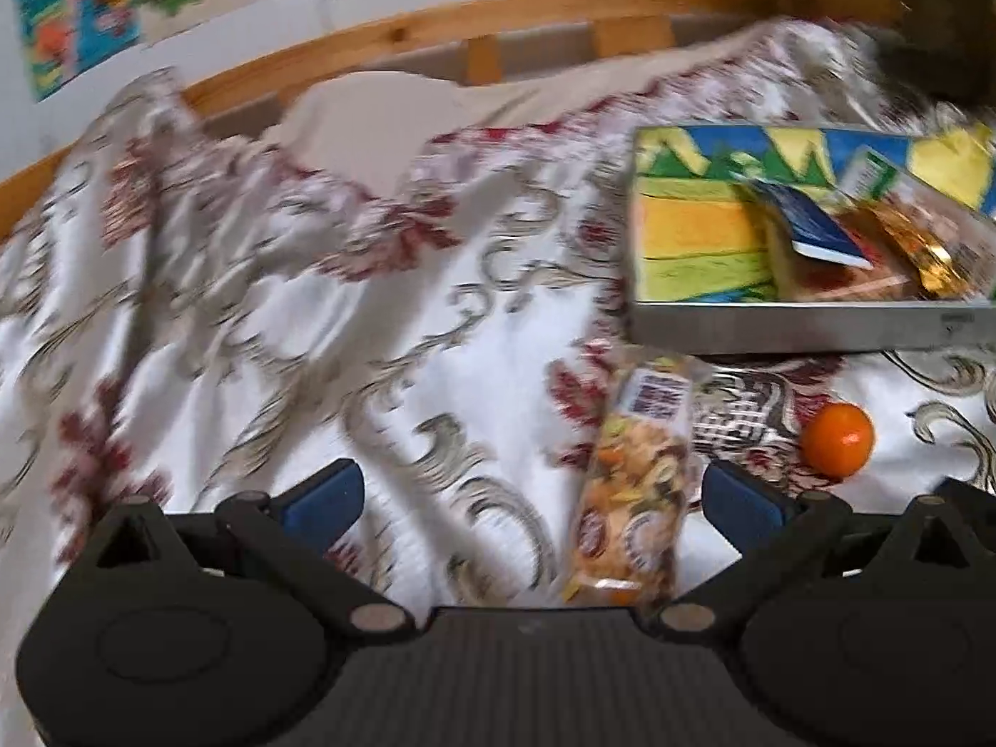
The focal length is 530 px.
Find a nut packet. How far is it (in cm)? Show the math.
Location: (637, 484)
Endpoints: (588, 471), (690, 493)
Size in the image = √((690 − 588)² + (493 − 471)²) = 104 px
Physical size ≈ 4.0 cm
Depth = focal length × physical size / size in the image = 530 × 4.0 / 104 = 20.4 cm
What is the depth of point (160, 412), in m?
0.239
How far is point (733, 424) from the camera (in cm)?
24.5
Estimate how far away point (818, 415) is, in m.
0.213
